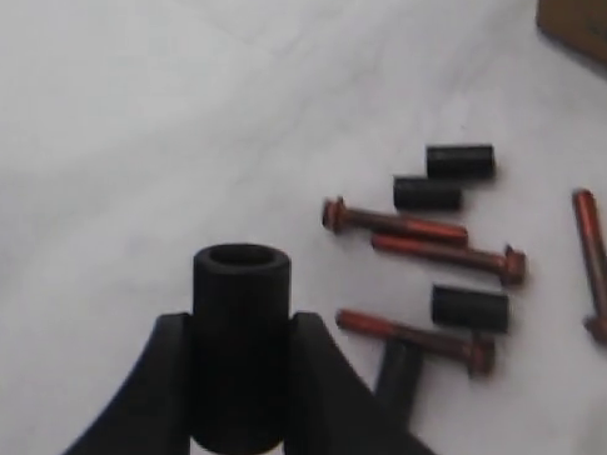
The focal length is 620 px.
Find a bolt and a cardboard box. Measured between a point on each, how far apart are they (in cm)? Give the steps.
Bolt: pixel (476, 353), depth ≈ 27.3 cm
Cardboard box: pixel (582, 9), depth ≈ 31.8 cm
Gap in the image plane ≈ 17.8 cm
Depth gap = 31.8 − 27.3 = 4.5 cm
Straight-line distance = √(gap in the image plane² + depth gap²) = √(17.8² + 4.5²) = 18.4 cm
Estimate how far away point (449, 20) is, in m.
0.373
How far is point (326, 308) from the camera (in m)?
0.317
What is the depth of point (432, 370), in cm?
28.9
